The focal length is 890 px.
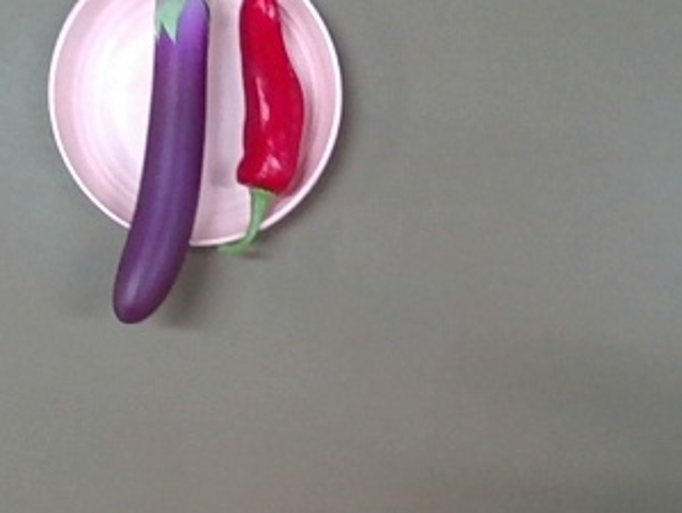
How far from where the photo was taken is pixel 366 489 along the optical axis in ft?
2.09

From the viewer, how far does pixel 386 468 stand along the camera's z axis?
63.6cm

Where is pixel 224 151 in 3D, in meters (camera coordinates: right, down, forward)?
(-0.081, -0.072, 0.624)

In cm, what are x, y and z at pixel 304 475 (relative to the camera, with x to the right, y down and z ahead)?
(-2.7, 16.1, 63.7)

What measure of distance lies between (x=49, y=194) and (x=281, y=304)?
0.18m

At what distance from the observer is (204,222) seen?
0.62m

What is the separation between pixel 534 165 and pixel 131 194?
28.1cm

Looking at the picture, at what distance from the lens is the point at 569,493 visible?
0.63m

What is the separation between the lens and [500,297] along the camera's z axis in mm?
630

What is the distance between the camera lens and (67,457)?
0.64 m

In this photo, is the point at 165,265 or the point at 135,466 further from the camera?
the point at 135,466

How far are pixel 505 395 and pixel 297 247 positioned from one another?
18.3 centimetres

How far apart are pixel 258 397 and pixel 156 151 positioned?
7.47 inches

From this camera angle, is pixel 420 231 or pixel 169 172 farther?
pixel 420 231

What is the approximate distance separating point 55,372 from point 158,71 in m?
0.23

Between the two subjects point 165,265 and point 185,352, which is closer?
point 165,265

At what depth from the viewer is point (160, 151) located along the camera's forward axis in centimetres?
57.4

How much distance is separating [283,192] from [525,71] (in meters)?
0.19

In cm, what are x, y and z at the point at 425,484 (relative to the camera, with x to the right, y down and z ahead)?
(6.1, 16.7, 63.6)

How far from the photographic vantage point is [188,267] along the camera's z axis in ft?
2.08

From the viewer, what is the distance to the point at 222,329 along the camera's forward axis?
63.5cm
